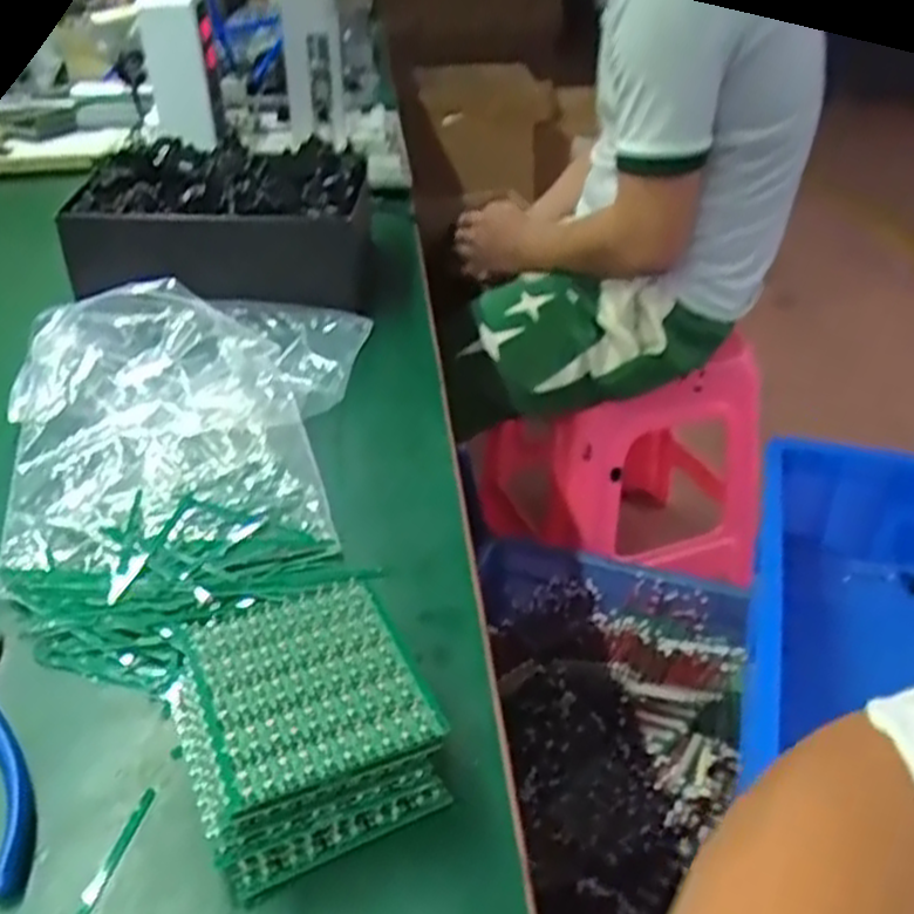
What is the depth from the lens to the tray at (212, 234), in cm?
76.1
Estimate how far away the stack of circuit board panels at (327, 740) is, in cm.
36.9
